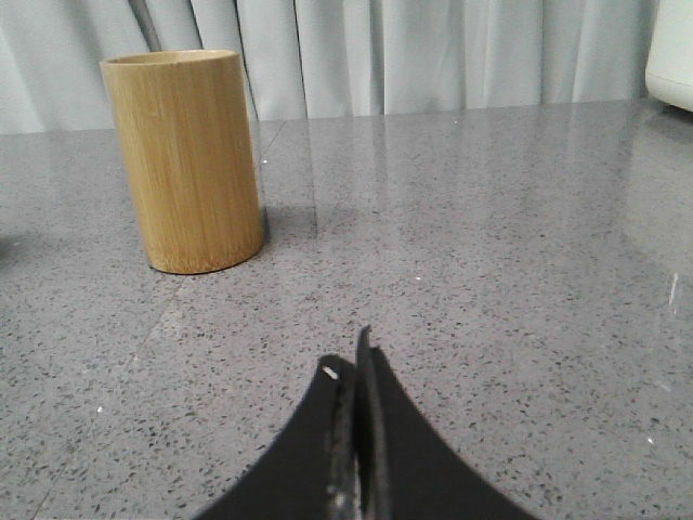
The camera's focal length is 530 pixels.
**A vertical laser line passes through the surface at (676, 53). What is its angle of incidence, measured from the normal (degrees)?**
87

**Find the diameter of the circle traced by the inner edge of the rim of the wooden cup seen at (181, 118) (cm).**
7.4

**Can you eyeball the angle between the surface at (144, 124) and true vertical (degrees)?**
2

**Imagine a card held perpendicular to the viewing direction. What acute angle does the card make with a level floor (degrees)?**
63

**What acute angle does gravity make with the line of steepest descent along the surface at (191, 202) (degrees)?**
0

